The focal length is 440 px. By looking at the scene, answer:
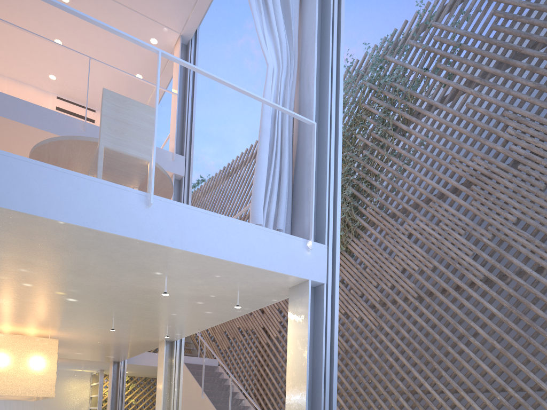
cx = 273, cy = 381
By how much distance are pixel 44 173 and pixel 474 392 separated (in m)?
2.81

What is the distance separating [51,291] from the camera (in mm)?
2105

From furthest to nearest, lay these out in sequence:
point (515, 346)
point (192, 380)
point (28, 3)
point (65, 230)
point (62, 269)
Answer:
1. point (192, 380)
2. point (28, 3)
3. point (515, 346)
4. point (62, 269)
5. point (65, 230)

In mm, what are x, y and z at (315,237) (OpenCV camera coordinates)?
(185, -626, 1912)

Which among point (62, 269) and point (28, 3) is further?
point (28, 3)

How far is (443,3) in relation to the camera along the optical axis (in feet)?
11.7

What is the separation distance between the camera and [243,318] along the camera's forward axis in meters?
5.41

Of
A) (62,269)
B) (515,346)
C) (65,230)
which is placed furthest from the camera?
(515,346)

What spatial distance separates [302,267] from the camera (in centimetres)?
178

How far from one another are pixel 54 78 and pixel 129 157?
3527mm

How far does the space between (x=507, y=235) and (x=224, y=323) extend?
3556 mm

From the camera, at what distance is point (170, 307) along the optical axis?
2.35 metres

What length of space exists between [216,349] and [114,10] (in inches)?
138

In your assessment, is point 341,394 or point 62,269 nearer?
point 62,269

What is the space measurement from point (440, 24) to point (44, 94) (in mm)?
3620

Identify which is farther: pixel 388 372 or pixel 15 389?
pixel 388 372

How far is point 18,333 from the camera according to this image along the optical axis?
10.9 ft

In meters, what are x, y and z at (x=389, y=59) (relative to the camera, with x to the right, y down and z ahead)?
(1.02, -2.85, 3.88)

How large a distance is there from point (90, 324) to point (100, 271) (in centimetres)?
122

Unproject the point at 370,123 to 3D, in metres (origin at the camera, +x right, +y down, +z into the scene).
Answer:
(0.87, -2.31, 3.93)

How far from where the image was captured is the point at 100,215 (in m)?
1.37

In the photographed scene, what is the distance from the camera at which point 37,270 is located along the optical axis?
5.86 ft

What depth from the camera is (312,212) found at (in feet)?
5.88
